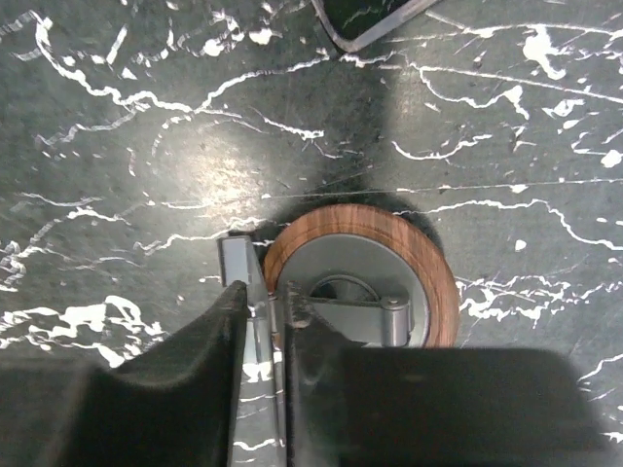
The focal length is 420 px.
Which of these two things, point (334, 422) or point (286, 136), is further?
point (286, 136)

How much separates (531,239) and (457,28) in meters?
0.097

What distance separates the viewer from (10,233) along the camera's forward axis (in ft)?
0.734

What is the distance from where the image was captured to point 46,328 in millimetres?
245

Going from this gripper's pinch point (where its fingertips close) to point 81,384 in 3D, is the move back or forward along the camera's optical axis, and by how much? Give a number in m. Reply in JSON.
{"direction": "back", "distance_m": 0.117}

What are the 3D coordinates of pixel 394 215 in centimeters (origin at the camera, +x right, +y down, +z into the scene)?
(3.4, -0.7, 17.8)

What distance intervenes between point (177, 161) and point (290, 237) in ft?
0.217

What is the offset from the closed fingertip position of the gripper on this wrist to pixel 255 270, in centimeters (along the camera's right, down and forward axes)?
(-1.1, 0.0, 6.2)

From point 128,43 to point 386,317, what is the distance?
0.163 metres

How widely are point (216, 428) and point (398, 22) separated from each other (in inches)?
6.13

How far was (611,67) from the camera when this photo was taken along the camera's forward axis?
0.170 metres

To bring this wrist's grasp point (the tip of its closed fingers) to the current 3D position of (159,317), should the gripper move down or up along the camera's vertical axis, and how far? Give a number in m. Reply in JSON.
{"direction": "down", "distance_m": 0.028}

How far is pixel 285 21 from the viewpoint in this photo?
174mm

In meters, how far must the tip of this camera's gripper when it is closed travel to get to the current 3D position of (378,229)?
0.059

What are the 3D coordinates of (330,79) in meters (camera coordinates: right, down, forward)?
(0.008, -0.065, 0.181)

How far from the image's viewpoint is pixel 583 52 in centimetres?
16.9

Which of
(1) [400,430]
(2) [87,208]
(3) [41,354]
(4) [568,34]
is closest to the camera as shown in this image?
(1) [400,430]

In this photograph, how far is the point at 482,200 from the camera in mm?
192

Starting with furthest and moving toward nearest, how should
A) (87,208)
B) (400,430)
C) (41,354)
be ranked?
1. (41,354)
2. (87,208)
3. (400,430)

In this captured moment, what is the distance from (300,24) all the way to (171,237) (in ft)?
0.389

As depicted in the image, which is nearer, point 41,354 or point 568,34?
point 568,34

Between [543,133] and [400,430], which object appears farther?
[543,133]

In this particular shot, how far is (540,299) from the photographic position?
0.676ft

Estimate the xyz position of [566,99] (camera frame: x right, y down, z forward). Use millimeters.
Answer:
(101, -54, 175)

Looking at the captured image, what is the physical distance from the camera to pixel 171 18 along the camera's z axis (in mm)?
178

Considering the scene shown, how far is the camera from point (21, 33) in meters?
0.186

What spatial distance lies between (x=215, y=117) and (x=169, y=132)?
0.079ft
